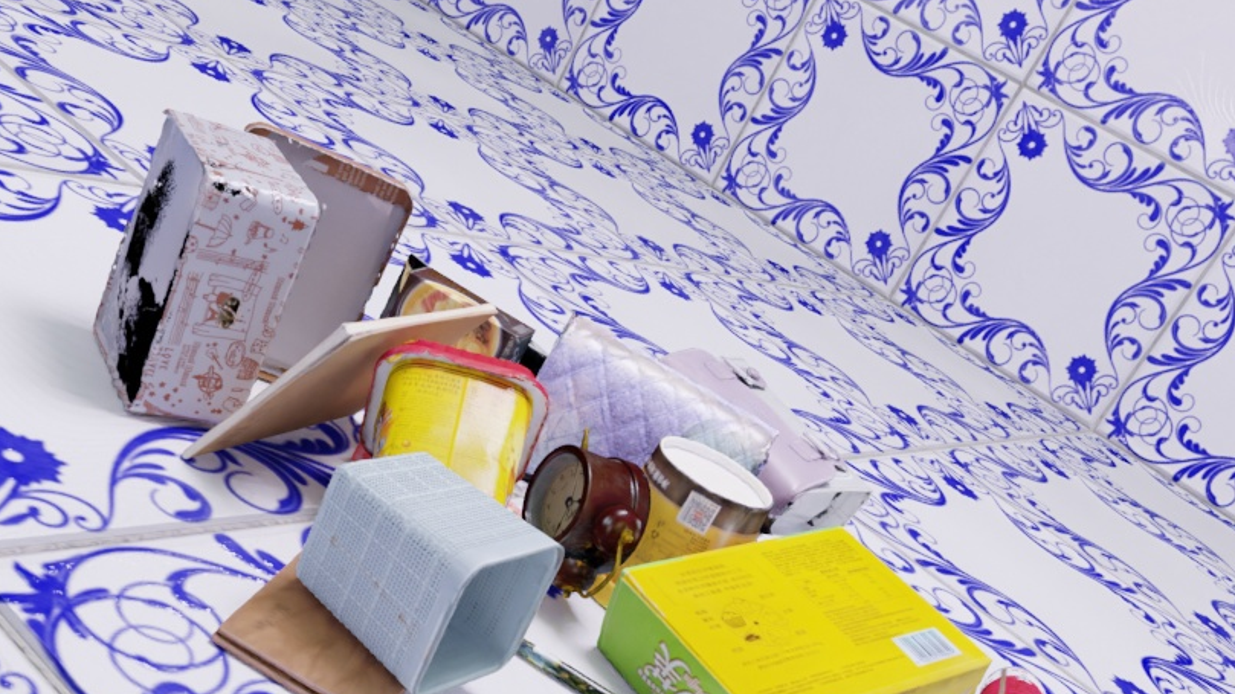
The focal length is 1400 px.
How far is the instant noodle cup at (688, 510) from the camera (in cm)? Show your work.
Endpoints: (622, 568), (772, 495)
Real size ≈ 12.1 cm
Size in the image = √((772 − 622)² + (568 − 495)²) = 167 px
Distance = focal length × real size ÷ size in the image = 1400 × 12.1 ÷ 167 = 101.4 cm
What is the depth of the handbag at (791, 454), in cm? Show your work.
Endpoints: (669, 352), (841, 525)
Real size ≈ 22.8 cm
Size in the image = √((841 − 669)² + (525 − 352)²) = 244 px
Distance = focal length × real size ÷ size in the image = 1400 × 22.8 ÷ 244 = 130.8 cm
